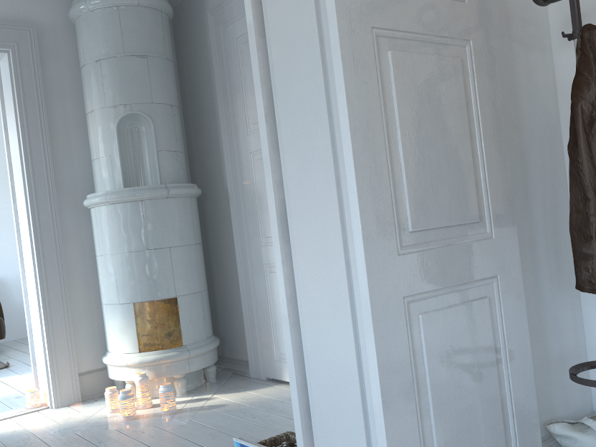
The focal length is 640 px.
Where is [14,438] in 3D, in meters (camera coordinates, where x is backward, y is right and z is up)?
(-3.48, -1.57, -1.19)

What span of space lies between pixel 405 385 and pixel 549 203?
1.01 metres

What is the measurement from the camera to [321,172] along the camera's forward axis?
1.73m

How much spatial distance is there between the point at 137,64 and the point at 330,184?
2721 mm

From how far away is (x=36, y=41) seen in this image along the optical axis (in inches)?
163

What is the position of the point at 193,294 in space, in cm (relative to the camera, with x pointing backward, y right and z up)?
(-409, -67, -46)

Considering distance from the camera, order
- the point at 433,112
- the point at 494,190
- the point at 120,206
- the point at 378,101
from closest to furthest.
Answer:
the point at 378,101 < the point at 433,112 < the point at 494,190 < the point at 120,206

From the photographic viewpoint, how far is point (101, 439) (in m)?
3.28

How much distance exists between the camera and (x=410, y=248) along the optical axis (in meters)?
1.71

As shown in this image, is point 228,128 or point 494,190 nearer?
point 494,190

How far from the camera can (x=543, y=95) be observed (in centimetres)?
231

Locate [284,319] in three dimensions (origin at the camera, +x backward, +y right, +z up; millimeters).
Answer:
(-1908, -42, -288)

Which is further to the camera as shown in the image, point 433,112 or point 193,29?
point 193,29

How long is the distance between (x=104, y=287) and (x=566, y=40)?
3.00 meters

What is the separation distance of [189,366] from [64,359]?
843 mm

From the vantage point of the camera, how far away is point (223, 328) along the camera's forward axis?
4.66 meters

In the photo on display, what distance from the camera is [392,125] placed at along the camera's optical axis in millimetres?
1716

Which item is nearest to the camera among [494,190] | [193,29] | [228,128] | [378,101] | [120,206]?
[378,101]

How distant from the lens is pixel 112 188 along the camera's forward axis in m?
4.02

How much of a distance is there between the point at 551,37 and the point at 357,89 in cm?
113

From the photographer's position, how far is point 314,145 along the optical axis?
5.71 ft

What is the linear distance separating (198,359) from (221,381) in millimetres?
319

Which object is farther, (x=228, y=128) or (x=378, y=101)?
(x=228, y=128)
